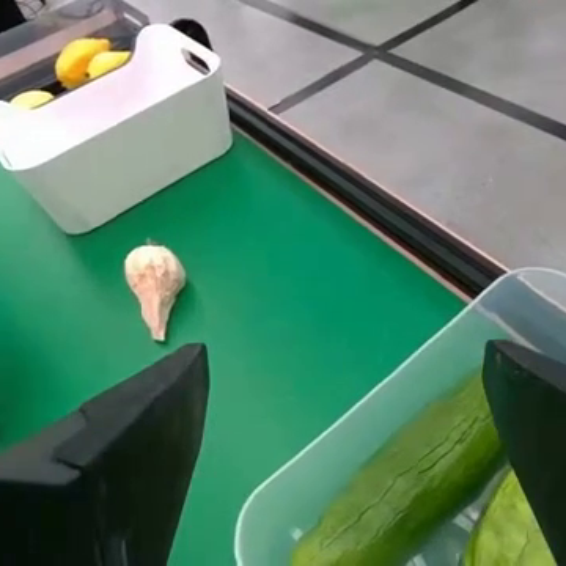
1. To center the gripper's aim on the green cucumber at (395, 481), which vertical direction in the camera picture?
down
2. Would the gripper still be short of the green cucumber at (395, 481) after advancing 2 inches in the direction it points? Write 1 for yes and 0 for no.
1
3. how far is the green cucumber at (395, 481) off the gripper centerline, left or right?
1.5 inches to the right
